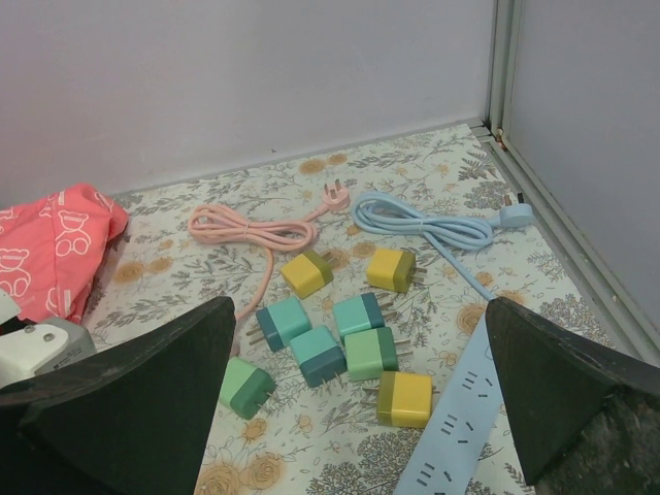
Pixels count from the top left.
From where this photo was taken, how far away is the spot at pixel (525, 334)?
About 0.112 metres from the camera.
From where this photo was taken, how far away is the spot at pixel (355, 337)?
About 0.418 metres from the camera.
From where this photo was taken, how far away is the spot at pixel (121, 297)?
About 0.552 metres from the camera.
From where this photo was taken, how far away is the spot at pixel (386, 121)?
About 0.707 metres from the camera.
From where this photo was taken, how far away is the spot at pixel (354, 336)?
About 0.419 metres from the camera.
